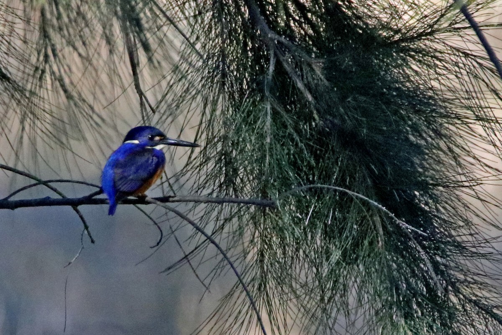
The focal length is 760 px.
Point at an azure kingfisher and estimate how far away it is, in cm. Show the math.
Location: (136, 163)
Opposite edges: (108, 214), (163, 132)
Size in pixels = sqrt((163 - 108)^2 + (214 - 132)^2) = 99 px
Actual size: about 11.3 cm
Distance = focal length * actual size / size in pixels = 760 * 11.3 / 99 = 86.7 cm
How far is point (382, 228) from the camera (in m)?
0.772
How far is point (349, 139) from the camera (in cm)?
77.7
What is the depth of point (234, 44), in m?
0.827
